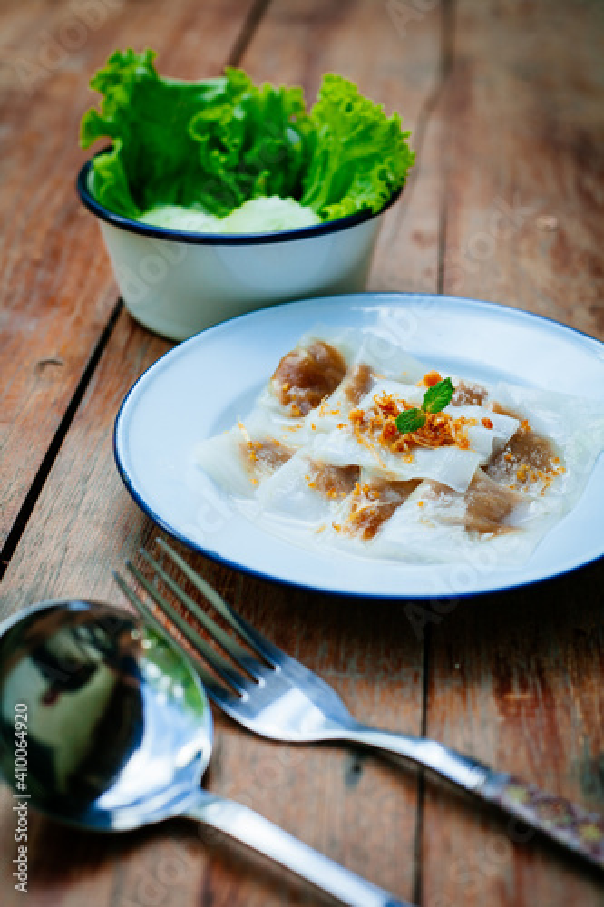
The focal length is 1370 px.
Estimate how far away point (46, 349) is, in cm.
52.7
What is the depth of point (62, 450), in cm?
47.1
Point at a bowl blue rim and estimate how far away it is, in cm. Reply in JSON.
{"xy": [207, 234], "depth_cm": 48.3}
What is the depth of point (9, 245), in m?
0.590
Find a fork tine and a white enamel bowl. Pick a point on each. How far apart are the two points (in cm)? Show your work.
Fork tine: at (207, 619), depth ≈ 38.4 cm
White enamel bowl: at (227, 267), depth ≈ 49.4 cm
Difference in the image plane ≈ 11.4 cm
Depth difference = 49.4 - 38.4 = 11.0 cm
Straight-line distance = sqrt(difference in the image plane^2 + depth difference^2) = sqrt(11.4^2 + 11.0^2) = 15.8 cm
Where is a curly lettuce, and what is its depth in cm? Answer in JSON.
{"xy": [236, 144], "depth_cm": 54.7}
